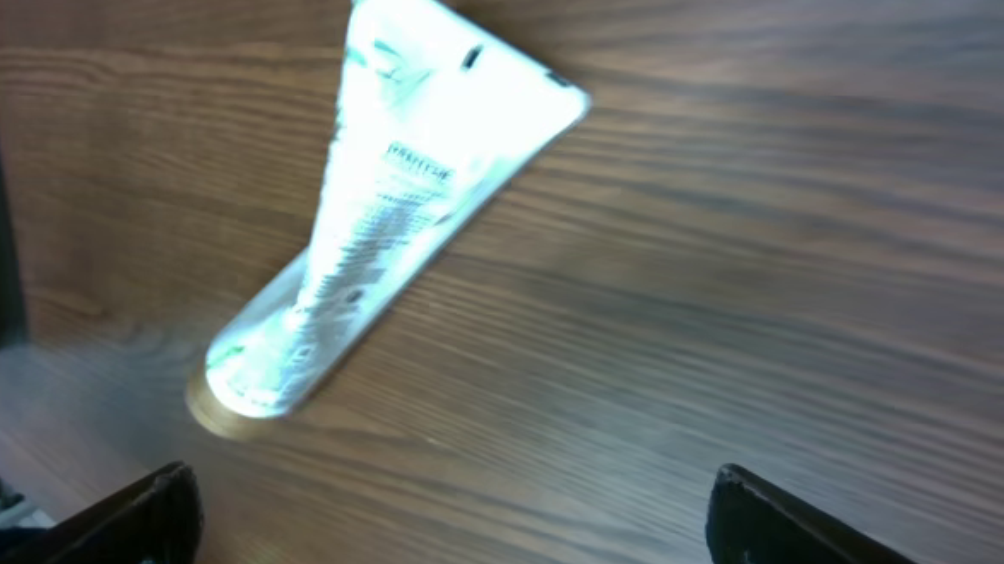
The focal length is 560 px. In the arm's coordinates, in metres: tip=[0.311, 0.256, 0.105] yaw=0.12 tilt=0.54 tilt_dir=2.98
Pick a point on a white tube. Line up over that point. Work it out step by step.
White tube: at (454, 106)
Spot straight below the gripper: (618, 315)
Gap right in the image ≈ -0.047 m
Gap up in the image ≈ 0.066 m
Image right, in the arm's axes = (cos(yaw), sin(yaw)) = (cos(0.12), sin(0.12)) = (0.993, 0.120)
Image up, in the arm's axes = (-sin(yaw), cos(yaw)) = (-0.120, 0.993)
Move = gap right × image right + gap up × image up = -0.047 × (0.993, 0.120) + 0.066 × (-0.120, 0.993) = (-0.055, 0.060) m
New position = tip + move = (0.311, 0.256) + (-0.055, 0.060) = (0.256, 0.316) m
Length of the move = √((-0.055)² + 0.060²) = 0.081 m
Lined up already (within 0.02 m)? 0.081 ≥ 0.02, so no
